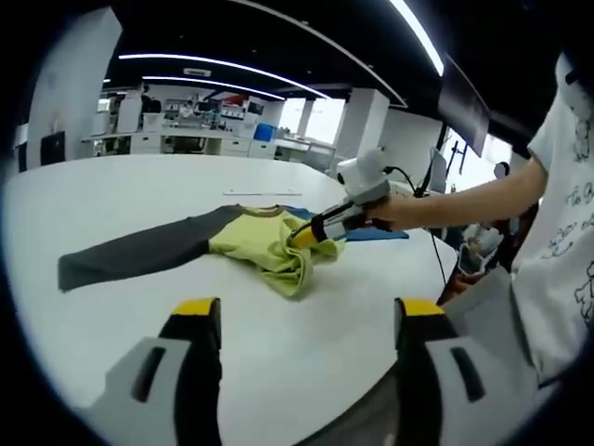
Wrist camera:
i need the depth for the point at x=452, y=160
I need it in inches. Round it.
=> The estimated depth of the point at x=452, y=160 from the camera is 61 in.
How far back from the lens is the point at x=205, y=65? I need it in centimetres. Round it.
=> The estimated depth of the point at x=205, y=65 from the camera is 388 cm.
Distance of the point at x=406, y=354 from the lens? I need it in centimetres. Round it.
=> Looking through the camera, the point at x=406, y=354 is about 6 cm away.
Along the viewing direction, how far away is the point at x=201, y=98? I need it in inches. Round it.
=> The point at x=201, y=98 sits 195 in from the camera.
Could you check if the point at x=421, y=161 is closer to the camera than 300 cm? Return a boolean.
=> False
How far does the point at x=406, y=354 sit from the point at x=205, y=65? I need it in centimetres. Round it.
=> The actual distance between the point at x=205, y=65 and the point at x=406, y=354 is close to 662 cm.
